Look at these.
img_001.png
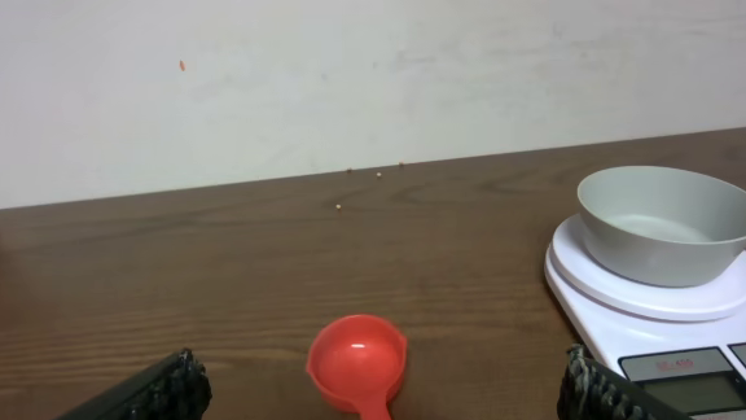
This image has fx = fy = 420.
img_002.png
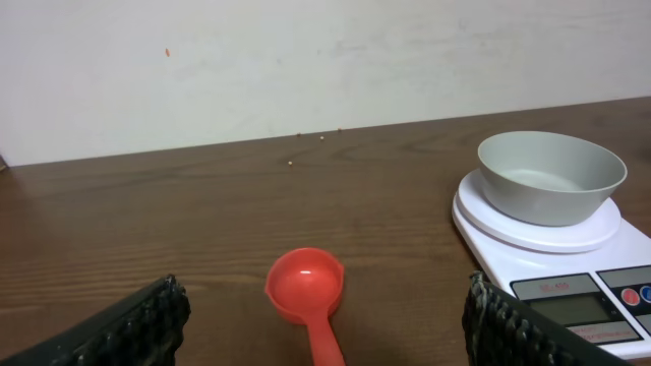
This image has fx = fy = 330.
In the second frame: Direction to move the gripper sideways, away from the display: left.
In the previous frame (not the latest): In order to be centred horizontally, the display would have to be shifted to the left.
